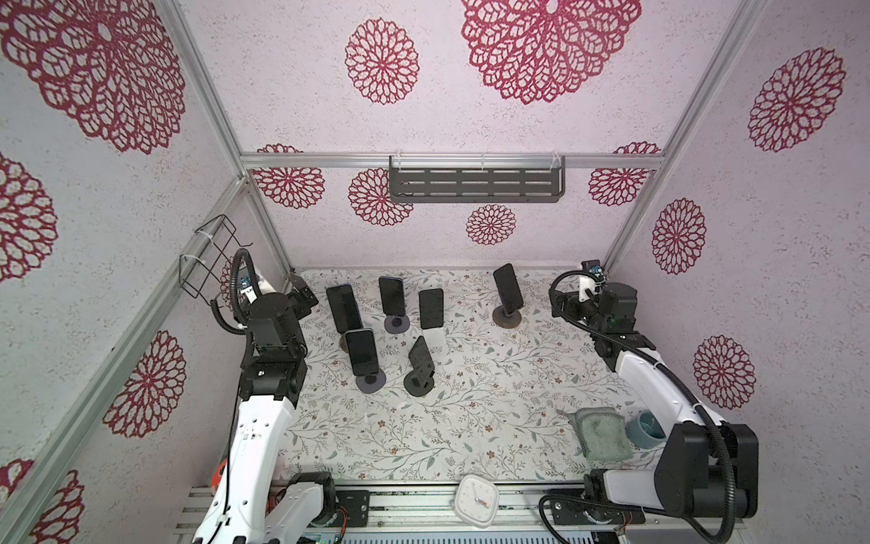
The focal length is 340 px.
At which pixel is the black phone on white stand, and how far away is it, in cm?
(430, 298), 96.0 cm
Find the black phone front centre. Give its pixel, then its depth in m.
(421, 359), 0.875 m
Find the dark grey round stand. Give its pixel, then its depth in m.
(418, 383), 0.886 m
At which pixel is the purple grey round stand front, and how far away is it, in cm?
(369, 384), 95.2 cm
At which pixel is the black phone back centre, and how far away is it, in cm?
(393, 298), 99.6 cm
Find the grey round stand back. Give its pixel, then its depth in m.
(396, 325), 1.084 m
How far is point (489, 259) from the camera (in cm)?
127.4
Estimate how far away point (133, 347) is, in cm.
59.5
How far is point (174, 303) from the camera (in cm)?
69.3
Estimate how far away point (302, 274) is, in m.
1.236
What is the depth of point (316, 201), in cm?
107.0
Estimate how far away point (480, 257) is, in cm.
125.5
